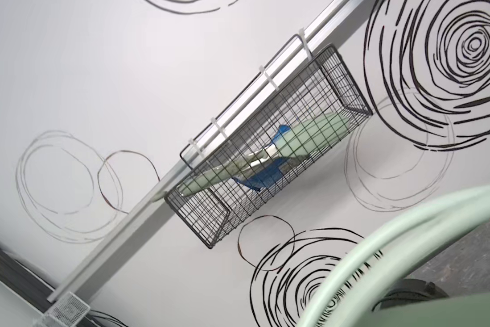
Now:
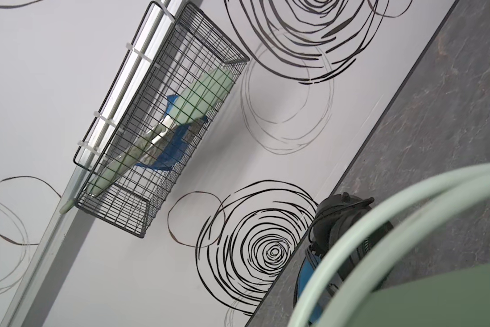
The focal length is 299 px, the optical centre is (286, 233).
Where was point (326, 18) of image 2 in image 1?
[466, 89]
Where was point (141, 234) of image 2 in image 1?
[210, 245]
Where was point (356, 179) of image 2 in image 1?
[445, 265]
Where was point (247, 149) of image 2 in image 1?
[337, 193]
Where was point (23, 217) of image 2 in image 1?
[124, 187]
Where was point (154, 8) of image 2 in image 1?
[296, 41]
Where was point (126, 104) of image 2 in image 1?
[241, 120]
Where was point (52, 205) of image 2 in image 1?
[150, 185]
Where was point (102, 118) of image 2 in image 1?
[216, 125]
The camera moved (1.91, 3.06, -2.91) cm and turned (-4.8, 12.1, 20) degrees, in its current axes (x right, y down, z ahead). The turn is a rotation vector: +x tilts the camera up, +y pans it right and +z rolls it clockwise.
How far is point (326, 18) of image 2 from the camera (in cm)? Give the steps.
In image 1: (466, 89)
Lens distortion: small, but non-square pixels can throw off triangulation
Depth ≈ 55.7 cm
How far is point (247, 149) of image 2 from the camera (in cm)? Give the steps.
In image 1: (337, 193)
Lens distortion: small, but non-square pixels can throw off triangulation
Depth ≈ 60.5 cm
